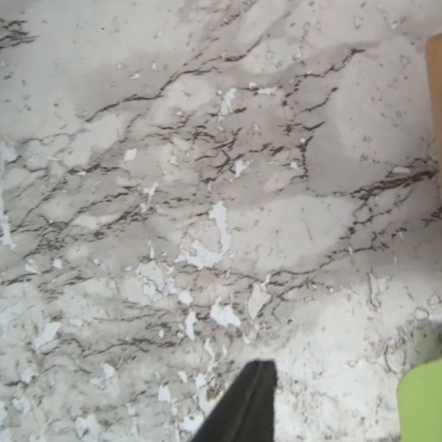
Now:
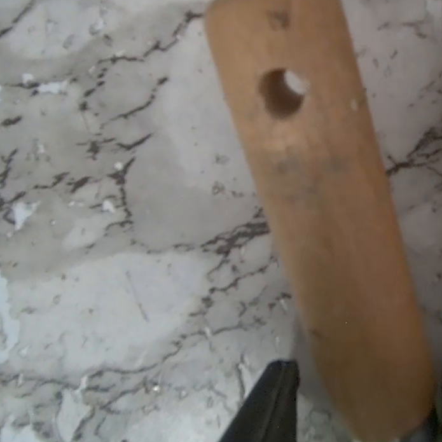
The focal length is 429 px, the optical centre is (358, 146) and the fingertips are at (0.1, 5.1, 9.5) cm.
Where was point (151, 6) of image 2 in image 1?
[331, 44]
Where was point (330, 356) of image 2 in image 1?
out of view
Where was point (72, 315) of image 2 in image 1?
[264, 234]
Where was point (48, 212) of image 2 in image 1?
[256, 167]
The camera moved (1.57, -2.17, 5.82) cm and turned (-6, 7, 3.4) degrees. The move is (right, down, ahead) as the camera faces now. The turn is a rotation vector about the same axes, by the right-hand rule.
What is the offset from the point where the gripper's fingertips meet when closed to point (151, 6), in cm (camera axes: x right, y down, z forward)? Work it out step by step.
Same point in image 1: (331, 44)
Lens distortion: small
Corrected for the turn = (331, 44) rotated by (6, -7, -3.4) degrees = (268, -4)
Parallax in x = 268 − 151 = 117 px
Pixels from centre = 268 − 358 = -90 px
Depth = (focal length × move right − pixels from centre × move ahead) / parallax = (429 × 1.57 − (-90) × 5.82) / 117 = (673.53 − (-523.8)) / 117 = 1197.33 / 117 = 10.2 cm
Right of the camera ≈ -5.0 cm
Down from the camera ≈ -3.1 cm
From the fingertips = (right, down, depth) − fingertips = (-5.0, -3.1, 10.2) − (0.1, 5.1, 9.5) = (-5.1, -8.2, 0.7) cm
Would closing now pinch that exact spot? no
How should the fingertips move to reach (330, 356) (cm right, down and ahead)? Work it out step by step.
Same point in image 1: out of view, so can't triangulate
Depth ≈ 7.8 cm
Right of the camera ≈ -0.5 cm
Down from the camera ≈ 3.6 cm
From the fingertips = (right, down, depth) − fingertips = (-0.5, 3.6, 7.8) − (0.1, 5.1, 9.5) = (-0.6, -1.5, -1.7) cm
Would closing now pinch that exact spot? no
